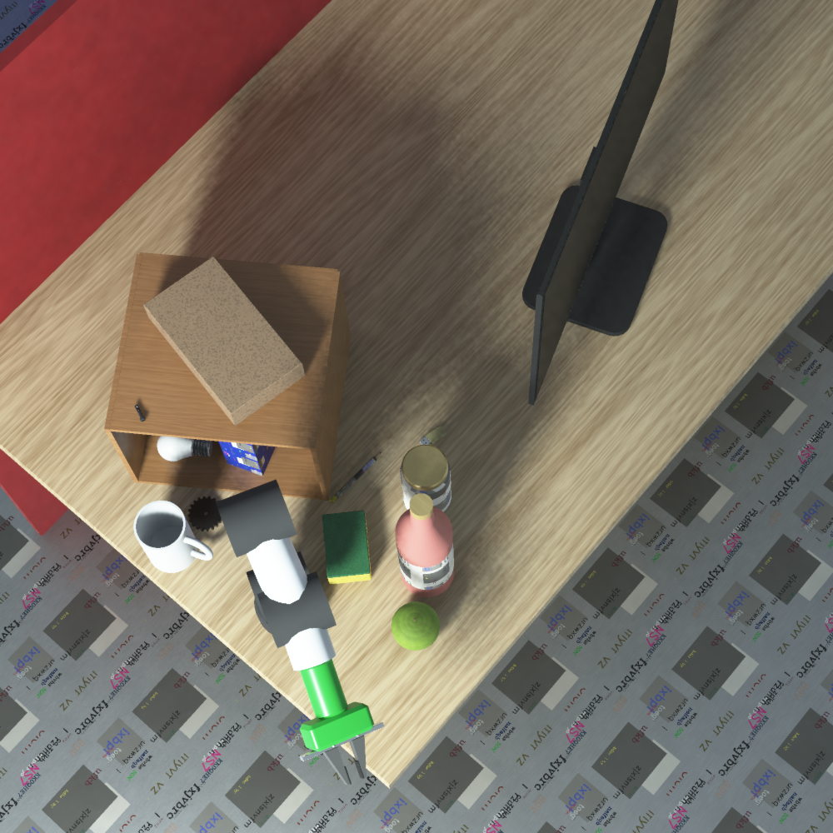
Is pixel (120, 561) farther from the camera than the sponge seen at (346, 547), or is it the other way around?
Pixel (120, 561), I'd say.
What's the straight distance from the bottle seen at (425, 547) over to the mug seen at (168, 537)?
roughly 0.43 m
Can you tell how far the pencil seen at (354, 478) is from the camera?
Maybe 2.50 m.
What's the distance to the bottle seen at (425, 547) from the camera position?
The bottle seen at (425, 547) sits about 2.25 m away.
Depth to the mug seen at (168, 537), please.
The depth is 2.48 m.
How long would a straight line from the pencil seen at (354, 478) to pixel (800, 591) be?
~1.06 m
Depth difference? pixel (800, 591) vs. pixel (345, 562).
Just about 0.74 m.
